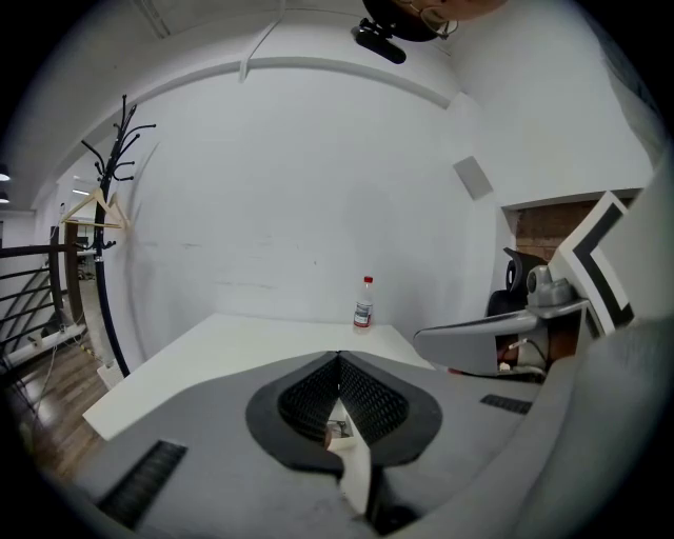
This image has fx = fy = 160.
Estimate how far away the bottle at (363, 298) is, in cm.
61.8
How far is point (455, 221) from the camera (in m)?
0.734
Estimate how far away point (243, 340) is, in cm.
46.7
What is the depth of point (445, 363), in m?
0.094
